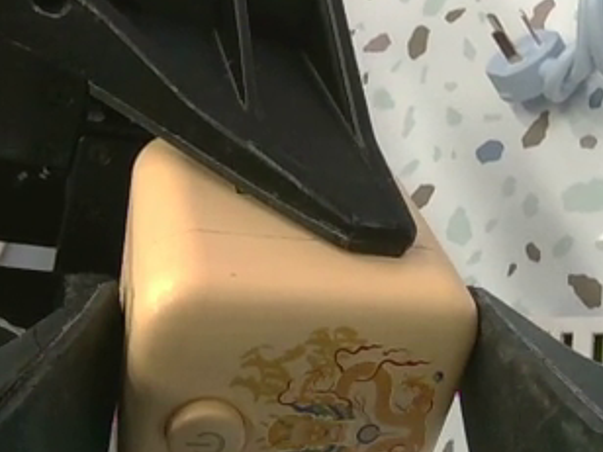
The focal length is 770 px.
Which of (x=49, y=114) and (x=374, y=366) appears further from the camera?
(x=49, y=114)

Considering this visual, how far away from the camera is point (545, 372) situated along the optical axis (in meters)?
0.099

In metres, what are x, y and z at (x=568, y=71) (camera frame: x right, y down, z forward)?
(0.110, -0.064, 0.315)

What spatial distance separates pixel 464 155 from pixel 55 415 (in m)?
0.311

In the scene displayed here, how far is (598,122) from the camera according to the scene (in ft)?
1.102

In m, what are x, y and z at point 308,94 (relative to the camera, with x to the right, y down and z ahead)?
(0.001, -0.027, 0.157)

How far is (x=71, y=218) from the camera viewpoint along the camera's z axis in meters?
0.201

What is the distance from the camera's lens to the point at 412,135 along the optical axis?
0.419 m

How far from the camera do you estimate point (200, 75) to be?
0.148 meters

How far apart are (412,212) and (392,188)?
0.012 metres

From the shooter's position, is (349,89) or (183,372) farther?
(349,89)

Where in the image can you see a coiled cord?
(576,45)

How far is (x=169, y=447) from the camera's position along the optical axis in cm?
12.3

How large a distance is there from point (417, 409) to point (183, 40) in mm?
88

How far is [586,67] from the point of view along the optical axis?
1.017ft

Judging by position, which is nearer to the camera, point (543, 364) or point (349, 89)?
point (543, 364)

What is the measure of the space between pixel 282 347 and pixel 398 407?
0.081 ft

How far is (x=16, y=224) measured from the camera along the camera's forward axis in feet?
0.686
